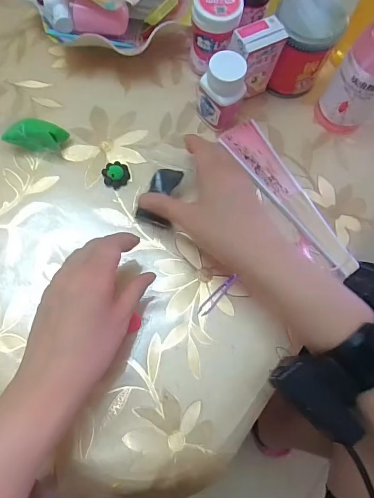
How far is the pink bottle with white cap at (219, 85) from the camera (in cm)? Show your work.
Edge pixels: (236, 52), (208, 125)
True span across the view ≈ 8.8 cm
Span in the image = √((236 − 208)² + (125 − 52)²) = 78 px
Focal length ≈ 370 px
Depth = focal length × true span / span in the image = 370 × 8.8 / 78 = 41.7 cm
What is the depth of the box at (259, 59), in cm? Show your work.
Edge pixels: (239, 27), (262, 92)
True span across the view ≈ 7.9 cm
Span in the image = √((262 − 239)² + (92 − 27)²) = 69 px
Depth = focal length × true span / span in the image = 370 × 7.9 / 69 = 42.4 cm
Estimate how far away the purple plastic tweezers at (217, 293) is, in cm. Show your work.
Edge pixels: (235, 275), (197, 314)
True span across the view ≈ 5.7 cm
Span in the image = √((235 − 197)² + (314 − 275)²) = 54 px
Depth = focal length × true span / span in the image = 370 × 5.7 / 54 = 39.1 cm
